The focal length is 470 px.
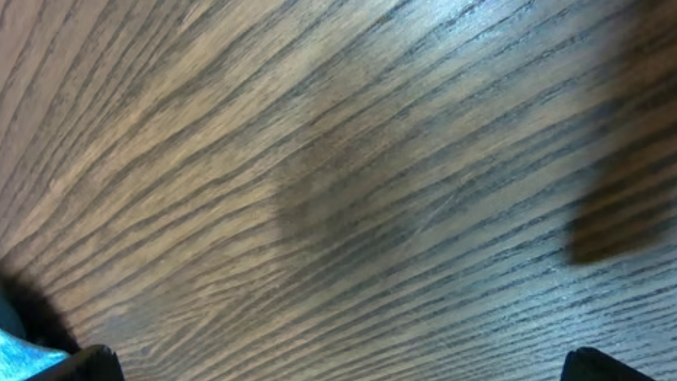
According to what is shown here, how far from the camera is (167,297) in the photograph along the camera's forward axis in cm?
17.8

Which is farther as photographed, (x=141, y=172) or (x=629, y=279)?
(x=141, y=172)

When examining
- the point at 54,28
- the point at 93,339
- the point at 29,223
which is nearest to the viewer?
the point at 54,28

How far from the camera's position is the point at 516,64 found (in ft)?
0.319

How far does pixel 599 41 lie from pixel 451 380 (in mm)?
100

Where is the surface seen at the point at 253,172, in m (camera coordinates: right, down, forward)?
(-0.024, -0.005, 0.136)

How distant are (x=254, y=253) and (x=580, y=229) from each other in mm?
93

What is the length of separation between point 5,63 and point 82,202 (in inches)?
2.08

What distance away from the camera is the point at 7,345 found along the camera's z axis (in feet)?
0.662

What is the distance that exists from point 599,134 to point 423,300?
0.063m

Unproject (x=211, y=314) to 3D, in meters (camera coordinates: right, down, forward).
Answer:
(-0.047, 0.046, 0.172)

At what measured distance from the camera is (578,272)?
0.362 ft

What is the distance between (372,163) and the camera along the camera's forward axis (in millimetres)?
120

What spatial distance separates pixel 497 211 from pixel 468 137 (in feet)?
0.064

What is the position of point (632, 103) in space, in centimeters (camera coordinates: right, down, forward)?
(5.8, -1.7, 9.2)

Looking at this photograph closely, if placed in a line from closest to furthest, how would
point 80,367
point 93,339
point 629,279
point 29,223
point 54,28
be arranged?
point 80,367, point 629,279, point 54,28, point 29,223, point 93,339

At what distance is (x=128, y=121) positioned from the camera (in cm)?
14.7

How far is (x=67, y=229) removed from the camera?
18.5 cm

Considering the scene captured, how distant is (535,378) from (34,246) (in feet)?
0.657

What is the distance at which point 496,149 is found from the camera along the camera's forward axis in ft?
0.348

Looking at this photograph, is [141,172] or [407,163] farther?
[141,172]

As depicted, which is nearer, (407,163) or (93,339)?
(407,163)

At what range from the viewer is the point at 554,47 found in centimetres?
9.3
